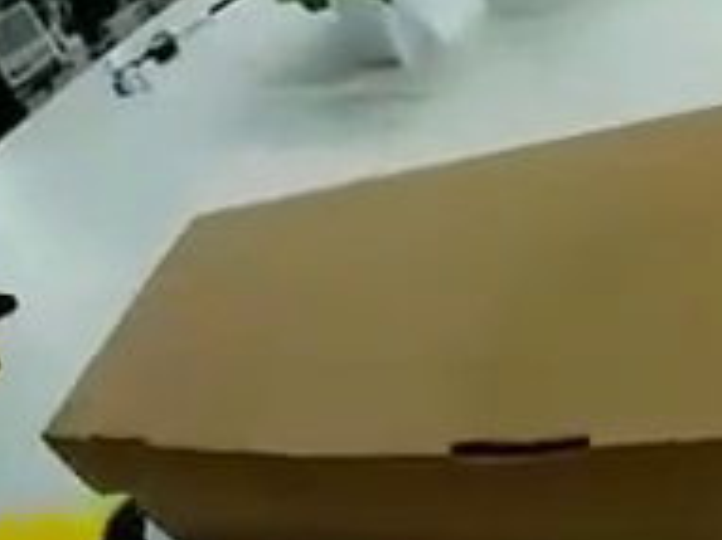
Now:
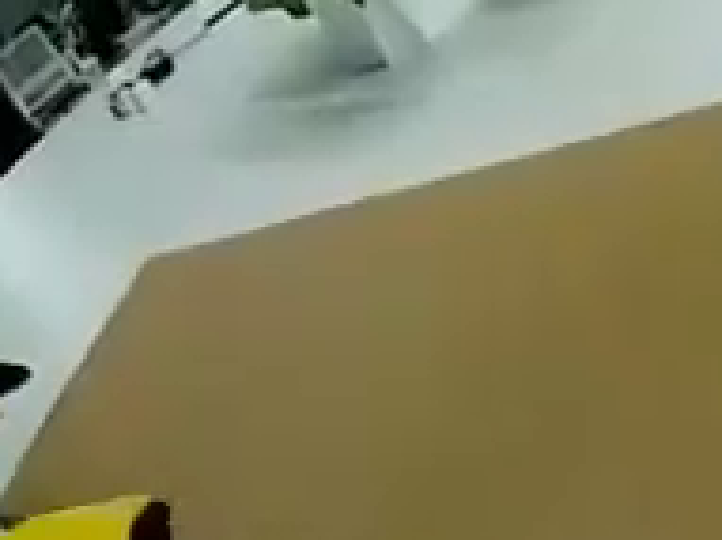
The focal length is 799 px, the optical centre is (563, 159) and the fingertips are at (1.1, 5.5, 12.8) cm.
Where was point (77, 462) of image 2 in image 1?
[125, 383]
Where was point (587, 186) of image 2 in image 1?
[597, 167]
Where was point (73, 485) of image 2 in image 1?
[118, 405]
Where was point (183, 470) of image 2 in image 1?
[216, 396]
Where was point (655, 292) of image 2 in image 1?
[669, 246]
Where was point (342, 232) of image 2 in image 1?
[367, 199]
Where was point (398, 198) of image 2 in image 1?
[420, 173]
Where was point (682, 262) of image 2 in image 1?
[691, 224]
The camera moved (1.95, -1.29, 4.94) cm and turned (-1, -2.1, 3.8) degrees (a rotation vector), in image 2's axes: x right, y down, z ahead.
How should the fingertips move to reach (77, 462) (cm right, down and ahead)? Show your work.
In image 1: (125, 383)
Lens distortion: too large to triangulate
Estimated depth ≈ 23.4 cm
Right of the camera ≈ -17.5 cm
Down from the camera ≈ 10.9 cm
Offset = (right, down, depth) − fingertips = (-17.5, 10.9, 23.4) − (1.1, 5.5, 12.8) = (-18.6, 5.4, 10.6) cm
Between the fingers? no
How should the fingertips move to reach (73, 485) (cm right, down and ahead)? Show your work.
In image 1: (118, 405)
Lens distortion: too large to triangulate
Estimated depth ≈ 22.4 cm
Right of the camera ≈ -17.1 cm
Down from the camera ≈ 11.4 cm
Offset = (right, down, depth) − fingertips = (-17.1, 11.4, 22.4) − (1.1, 5.5, 12.8) = (-18.2, 5.9, 9.6) cm
Between the fingers? no
